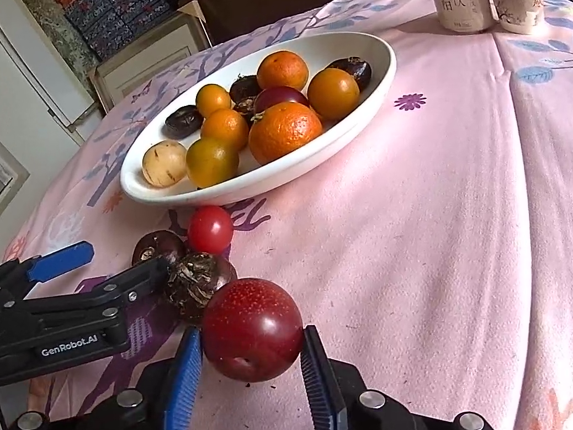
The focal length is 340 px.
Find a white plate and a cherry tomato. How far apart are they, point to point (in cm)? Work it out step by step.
White plate: at (319, 51), depth ≈ 30.2 cm
Cherry tomato: at (211, 230), depth ≈ 19.9 cm
Gap in the image plane ≈ 21.4 cm
Depth gap = 30.2 − 19.9 = 10.3 cm
Straight-line distance = √(gap in the image plane² + depth gap²) = √(21.4² + 10.3²) = 23.7 cm
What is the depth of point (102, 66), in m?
1.276
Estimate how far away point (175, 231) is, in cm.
24.9
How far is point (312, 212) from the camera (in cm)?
19.6
